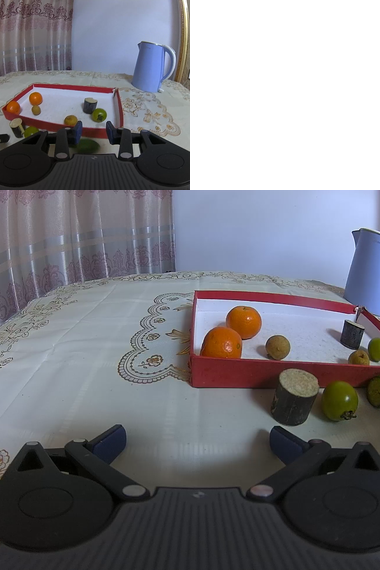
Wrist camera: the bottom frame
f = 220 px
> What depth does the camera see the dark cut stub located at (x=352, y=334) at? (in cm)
24.0 centimetres
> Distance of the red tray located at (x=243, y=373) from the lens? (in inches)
7.0 inches
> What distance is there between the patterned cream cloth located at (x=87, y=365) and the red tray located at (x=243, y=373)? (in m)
0.167 metres
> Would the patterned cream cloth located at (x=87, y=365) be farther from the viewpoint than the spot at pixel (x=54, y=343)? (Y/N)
N
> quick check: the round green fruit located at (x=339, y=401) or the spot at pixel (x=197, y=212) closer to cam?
the round green fruit located at (x=339, y=401)
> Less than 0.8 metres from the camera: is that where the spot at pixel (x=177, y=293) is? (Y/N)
Y
